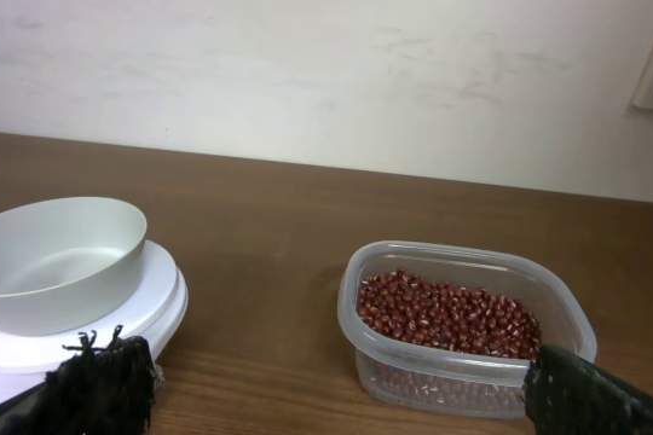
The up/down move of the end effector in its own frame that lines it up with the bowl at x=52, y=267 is 3.7 inches down.
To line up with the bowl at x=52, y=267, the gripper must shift left.
